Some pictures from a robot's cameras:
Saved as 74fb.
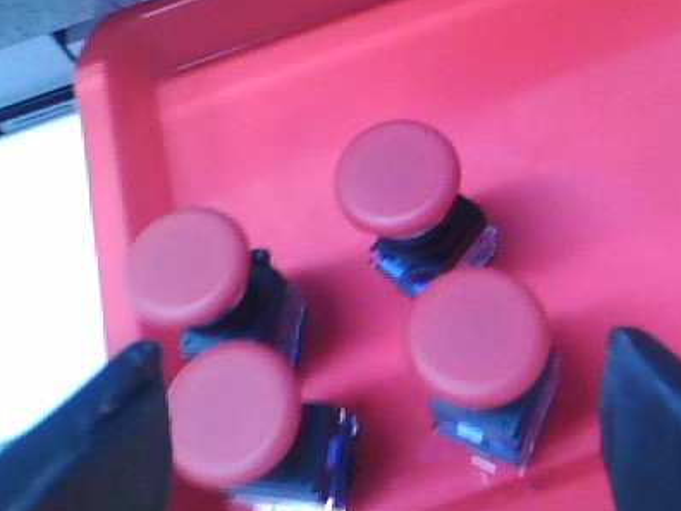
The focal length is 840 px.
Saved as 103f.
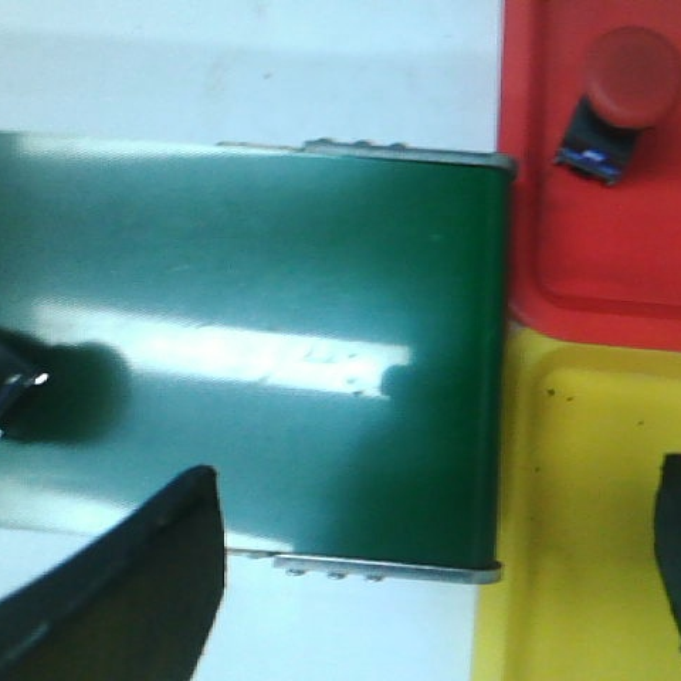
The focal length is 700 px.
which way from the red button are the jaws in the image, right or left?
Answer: left
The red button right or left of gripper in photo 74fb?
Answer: left
